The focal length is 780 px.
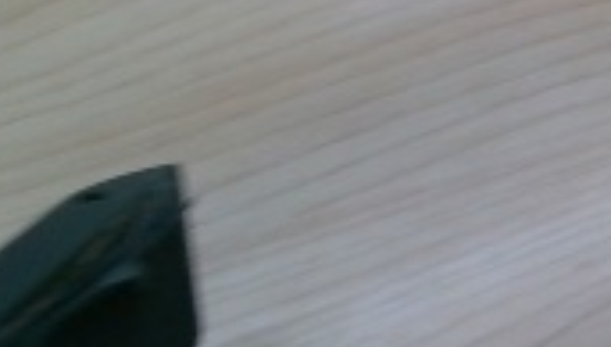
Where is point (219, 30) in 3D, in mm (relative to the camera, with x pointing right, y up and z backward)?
(-14, 26, -147)

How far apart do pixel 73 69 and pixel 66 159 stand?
0.059 feet

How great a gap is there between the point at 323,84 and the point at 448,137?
0.024 metres

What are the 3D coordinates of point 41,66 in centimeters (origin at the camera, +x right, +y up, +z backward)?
(-4.4, 1.8, -14.8)

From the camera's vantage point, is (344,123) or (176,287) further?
(344,123)

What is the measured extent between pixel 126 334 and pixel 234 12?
8.2cm

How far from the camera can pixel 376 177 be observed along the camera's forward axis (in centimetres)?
12.8

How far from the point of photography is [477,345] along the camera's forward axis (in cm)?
11.2

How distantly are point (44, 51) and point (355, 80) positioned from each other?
0.055 meters

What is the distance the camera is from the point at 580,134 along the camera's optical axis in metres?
0.126

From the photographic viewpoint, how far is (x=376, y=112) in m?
0.134

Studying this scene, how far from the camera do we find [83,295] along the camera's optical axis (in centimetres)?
7.5

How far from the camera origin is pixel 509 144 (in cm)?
12.7

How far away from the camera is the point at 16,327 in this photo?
0.221ft

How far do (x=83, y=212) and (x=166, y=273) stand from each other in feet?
0.034

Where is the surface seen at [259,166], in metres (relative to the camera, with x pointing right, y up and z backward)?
(-0.007, 0.001, -0.132)

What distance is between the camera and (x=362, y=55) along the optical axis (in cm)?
14.0

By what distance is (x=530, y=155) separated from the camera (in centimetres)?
12.6

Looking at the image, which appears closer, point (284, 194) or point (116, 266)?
point (116, 266)

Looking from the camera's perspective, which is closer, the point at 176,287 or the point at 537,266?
the point at 176,287
